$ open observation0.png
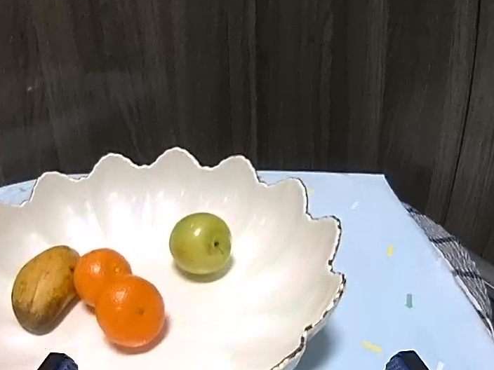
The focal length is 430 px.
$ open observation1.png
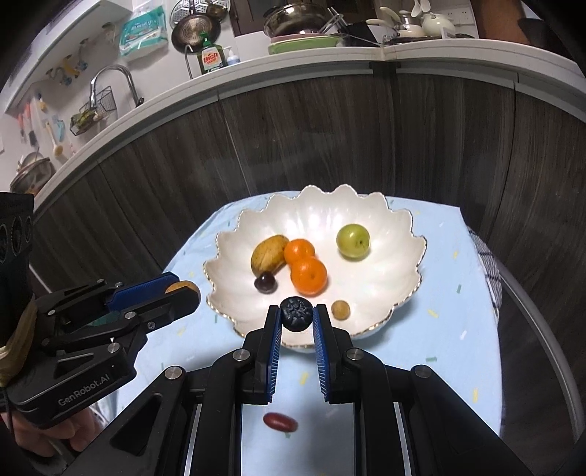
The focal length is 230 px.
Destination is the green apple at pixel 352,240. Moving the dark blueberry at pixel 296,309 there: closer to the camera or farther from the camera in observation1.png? farther
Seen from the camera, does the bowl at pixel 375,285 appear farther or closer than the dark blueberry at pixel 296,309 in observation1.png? farther
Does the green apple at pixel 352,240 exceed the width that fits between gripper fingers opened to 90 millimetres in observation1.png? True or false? false
